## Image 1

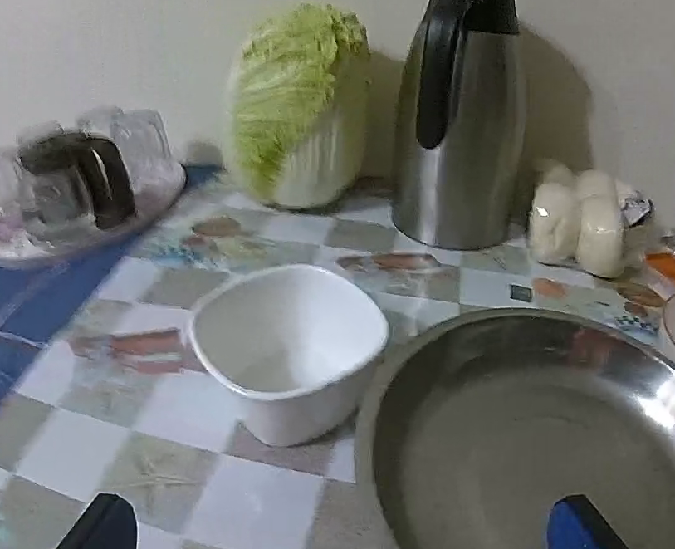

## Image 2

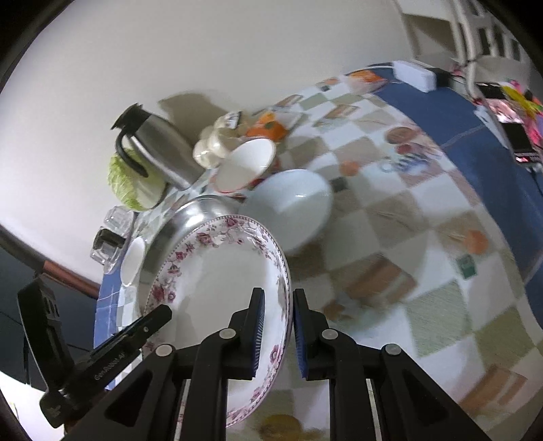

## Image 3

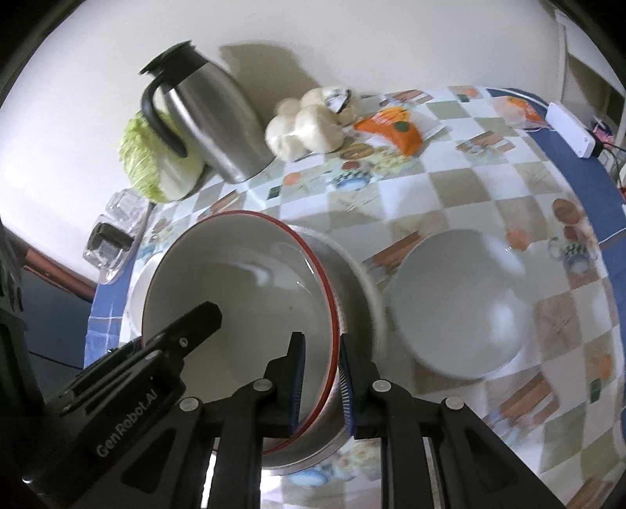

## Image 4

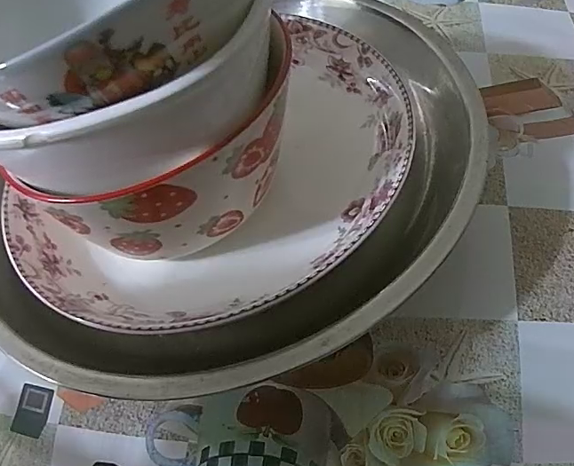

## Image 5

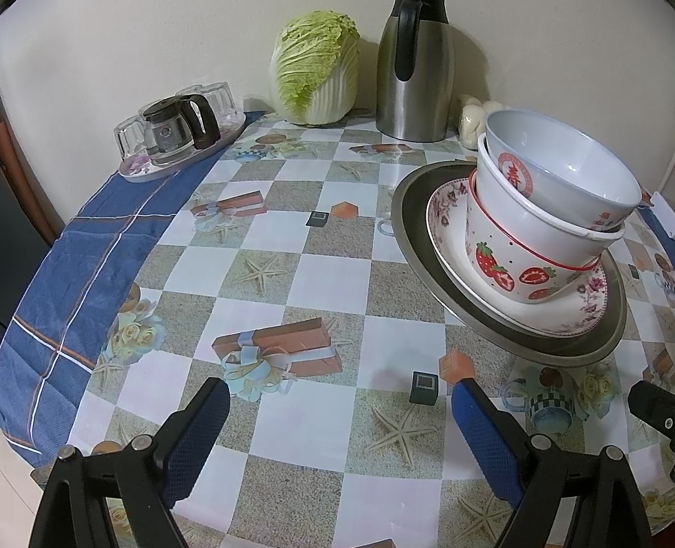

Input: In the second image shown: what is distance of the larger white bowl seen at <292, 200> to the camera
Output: roughly 27.4 cm
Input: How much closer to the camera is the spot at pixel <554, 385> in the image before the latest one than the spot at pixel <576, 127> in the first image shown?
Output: 34.4 cm
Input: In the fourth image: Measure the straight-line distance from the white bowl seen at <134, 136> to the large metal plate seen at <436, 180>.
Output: roughly 11.3 cm
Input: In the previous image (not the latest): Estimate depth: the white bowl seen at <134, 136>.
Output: roughly 14.3 cm
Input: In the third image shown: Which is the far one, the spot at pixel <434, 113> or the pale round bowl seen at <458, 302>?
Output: the spot at pixel <434, 113>
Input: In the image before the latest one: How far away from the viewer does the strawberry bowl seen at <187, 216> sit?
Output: roughly 17.7 cm
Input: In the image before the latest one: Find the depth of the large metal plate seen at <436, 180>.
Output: roughly 20.0 cm
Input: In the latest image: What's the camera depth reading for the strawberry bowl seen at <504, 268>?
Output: roughly 17.1 cm
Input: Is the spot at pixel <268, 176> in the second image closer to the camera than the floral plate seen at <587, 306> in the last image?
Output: no
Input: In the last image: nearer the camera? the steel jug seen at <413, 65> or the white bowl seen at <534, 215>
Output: the white bowl
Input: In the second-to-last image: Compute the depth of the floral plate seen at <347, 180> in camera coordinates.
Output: roughly 22.6 cm
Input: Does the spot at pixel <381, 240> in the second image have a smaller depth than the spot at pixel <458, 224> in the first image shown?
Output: yes
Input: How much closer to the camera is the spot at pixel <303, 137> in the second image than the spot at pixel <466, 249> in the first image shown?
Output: 13.4 cm
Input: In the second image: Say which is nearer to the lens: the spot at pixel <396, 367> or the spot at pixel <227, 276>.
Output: the spot at pixel <396, 367>
